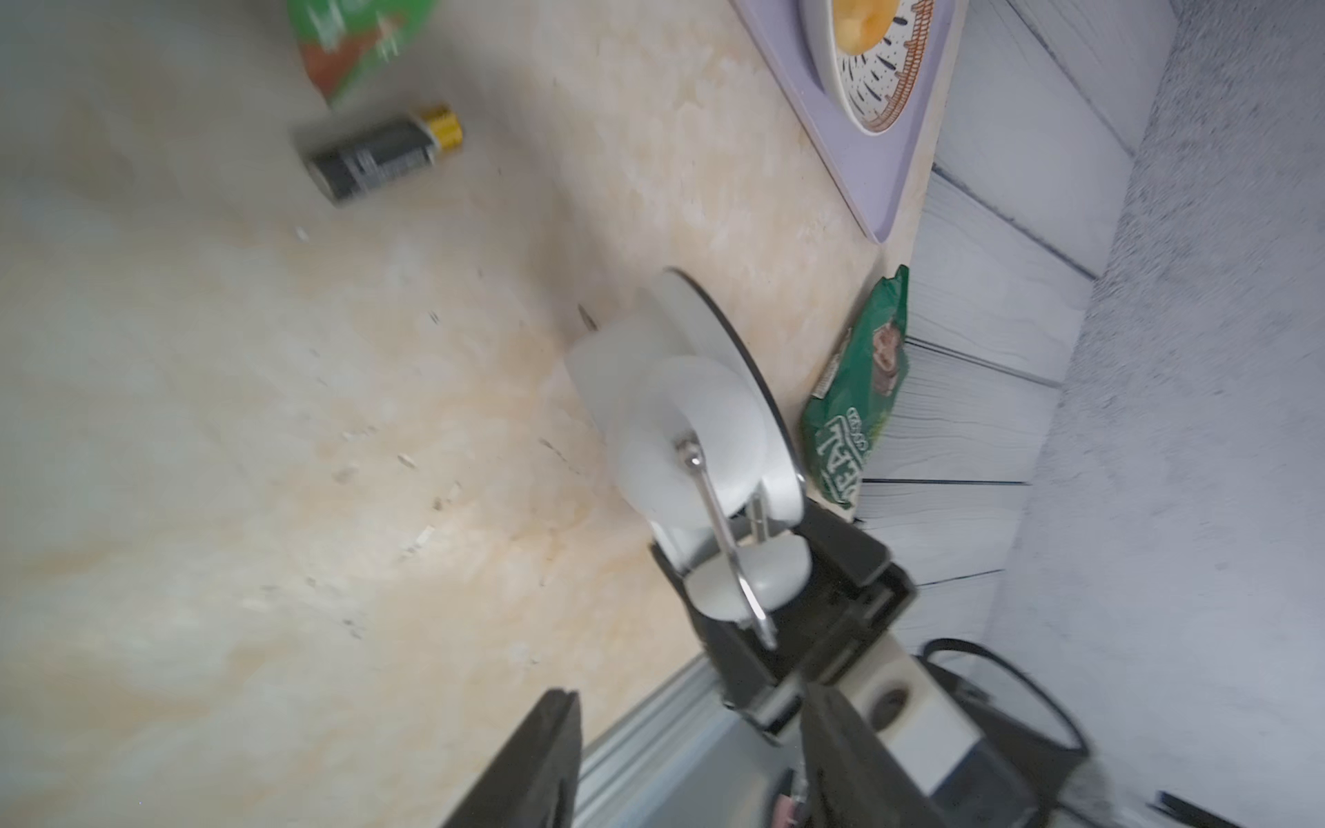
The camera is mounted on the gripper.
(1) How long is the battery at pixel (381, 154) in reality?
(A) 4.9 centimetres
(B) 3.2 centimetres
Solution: A
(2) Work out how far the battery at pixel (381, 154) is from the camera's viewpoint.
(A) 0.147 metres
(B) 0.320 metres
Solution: A
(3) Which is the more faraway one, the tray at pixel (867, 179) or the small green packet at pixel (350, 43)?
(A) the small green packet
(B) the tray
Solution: B
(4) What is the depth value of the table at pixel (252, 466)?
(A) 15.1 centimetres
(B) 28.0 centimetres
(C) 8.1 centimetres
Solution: A
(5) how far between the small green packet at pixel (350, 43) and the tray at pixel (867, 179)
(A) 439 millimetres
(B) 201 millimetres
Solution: A
